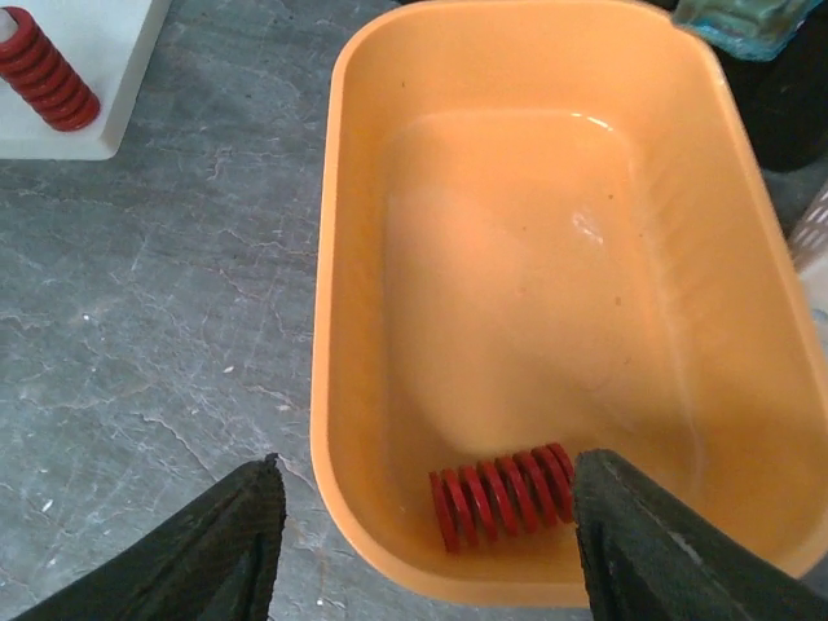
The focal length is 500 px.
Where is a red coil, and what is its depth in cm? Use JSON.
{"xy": [35, 70], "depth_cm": 24.0}
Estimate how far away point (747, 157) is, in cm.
19.0
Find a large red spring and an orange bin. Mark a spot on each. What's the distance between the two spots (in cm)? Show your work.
Large red spring: at (524, 488), depth ≈ 17.9 cm
Orange bin: at (556, 264), depth ≈ 24.5 cm
Offset in the image plane ≈ 9.1 cm
Depth offset = 24.5 - 17.9 = 6.6 cm
Straight-line distance = sqrt(offset in the image plane^2 + depth offset^2) = sqrt(9.1^2 + 6.6^2) = 11.2 cm
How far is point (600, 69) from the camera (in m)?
0.248
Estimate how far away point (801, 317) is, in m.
0.164
